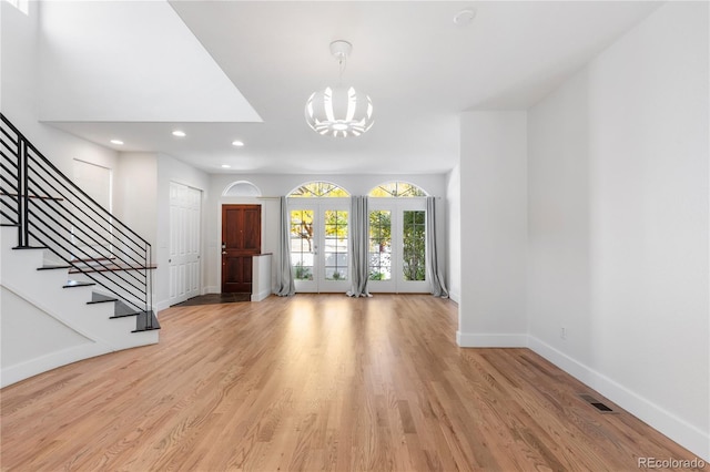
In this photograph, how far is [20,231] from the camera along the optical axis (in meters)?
2.96

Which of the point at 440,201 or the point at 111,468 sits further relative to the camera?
the point at 440,201

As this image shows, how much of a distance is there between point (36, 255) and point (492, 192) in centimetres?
462

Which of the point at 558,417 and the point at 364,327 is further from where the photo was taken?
the point at 364,327

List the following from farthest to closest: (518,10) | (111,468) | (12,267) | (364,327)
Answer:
(364,327) → (12,267) → (518,10) → (111,468)

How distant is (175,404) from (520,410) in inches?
97.6

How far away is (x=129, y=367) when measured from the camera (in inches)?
124

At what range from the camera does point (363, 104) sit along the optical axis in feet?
7.45

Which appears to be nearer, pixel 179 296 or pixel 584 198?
pixel 584 198

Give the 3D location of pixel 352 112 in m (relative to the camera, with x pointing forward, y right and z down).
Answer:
(2.26, -0.02, -0.85)

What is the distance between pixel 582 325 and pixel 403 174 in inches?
203

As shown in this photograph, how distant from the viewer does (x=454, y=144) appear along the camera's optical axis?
519cm

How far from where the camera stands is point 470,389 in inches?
105

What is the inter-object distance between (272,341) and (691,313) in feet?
12.1

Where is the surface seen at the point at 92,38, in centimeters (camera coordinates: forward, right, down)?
(419, -334, -252)

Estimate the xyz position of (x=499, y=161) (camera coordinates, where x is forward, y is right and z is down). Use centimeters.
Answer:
(382, 168, -87)

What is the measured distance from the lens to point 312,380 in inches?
112

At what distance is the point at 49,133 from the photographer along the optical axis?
4398 millimetres

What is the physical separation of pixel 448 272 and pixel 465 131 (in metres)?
4.06

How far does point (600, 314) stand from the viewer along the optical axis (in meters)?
2.66

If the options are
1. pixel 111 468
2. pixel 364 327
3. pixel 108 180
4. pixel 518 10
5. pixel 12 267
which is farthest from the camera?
pixel 108 180

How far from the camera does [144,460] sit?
178cm

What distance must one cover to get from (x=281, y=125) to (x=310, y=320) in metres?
2.85
